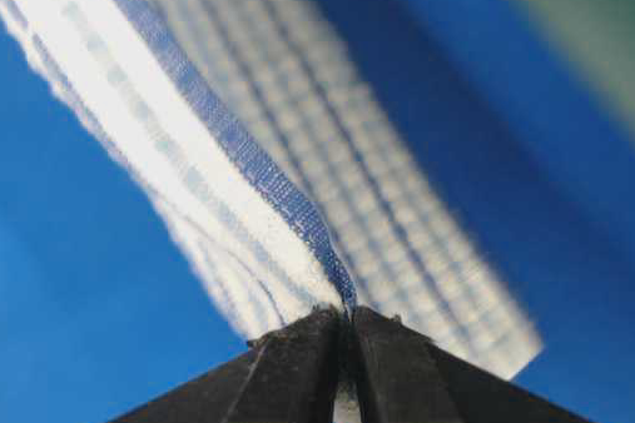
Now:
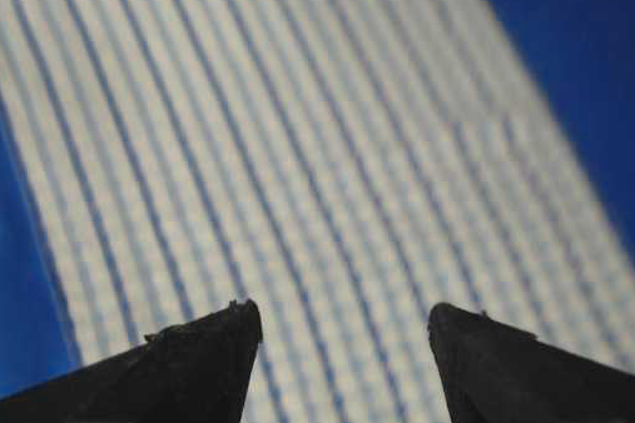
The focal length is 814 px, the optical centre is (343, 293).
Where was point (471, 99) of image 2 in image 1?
[241, 49]
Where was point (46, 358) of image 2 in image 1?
out of view
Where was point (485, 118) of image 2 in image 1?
[258, 68]
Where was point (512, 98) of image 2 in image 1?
[286, 40]
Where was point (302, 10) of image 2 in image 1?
out of view
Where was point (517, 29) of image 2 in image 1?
out of view
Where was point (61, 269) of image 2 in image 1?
out of view
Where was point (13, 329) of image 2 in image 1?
out of view
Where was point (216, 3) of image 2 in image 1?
out of view
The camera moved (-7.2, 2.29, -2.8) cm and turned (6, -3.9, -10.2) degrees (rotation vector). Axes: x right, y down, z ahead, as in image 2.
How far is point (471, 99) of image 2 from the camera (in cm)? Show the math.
In image 1: (241, 49)
Lens distortion: small
Corrected for the turn = (241, 49) rotated by (-6, 3.9, 10.2) degrees = (334, 131)
Shift in x = 334 - 471 = -137 px
Pixels from centre = 334 - 343 = -9 px
Depth = (focal length * move right - pixels from centre * move ahead) / shift = (814 * (-7.2) - (-9) * (-2.8)) / (-137) = (-5860.8 - 25.2) / (-137) = -5886 / (-137) = 43.0 cm
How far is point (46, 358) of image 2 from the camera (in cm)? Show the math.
In image 1: out of view, so can't triangulate
Depth: about 37.2 cm
